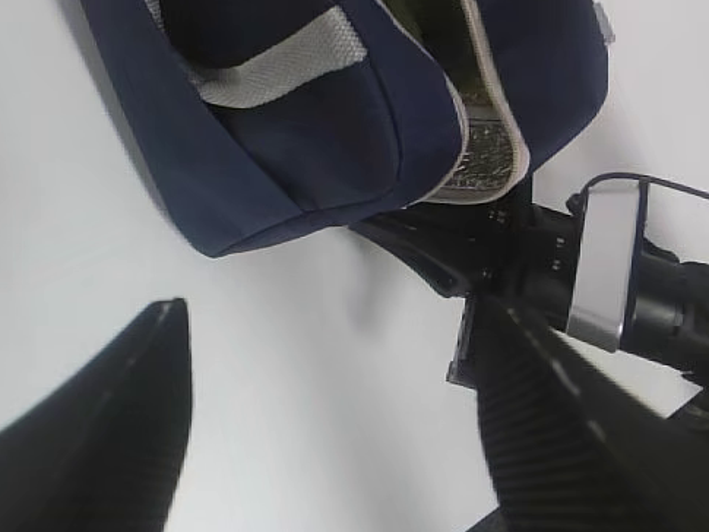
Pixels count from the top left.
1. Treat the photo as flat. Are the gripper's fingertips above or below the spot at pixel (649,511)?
In the photo, the gripper's fingertips are above the spot at pixel (649,511).
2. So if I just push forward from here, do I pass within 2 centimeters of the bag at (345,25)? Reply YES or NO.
NO.
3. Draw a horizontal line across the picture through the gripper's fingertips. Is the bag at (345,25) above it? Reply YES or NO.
YES.
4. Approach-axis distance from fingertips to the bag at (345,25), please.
It's 14 centimeters.
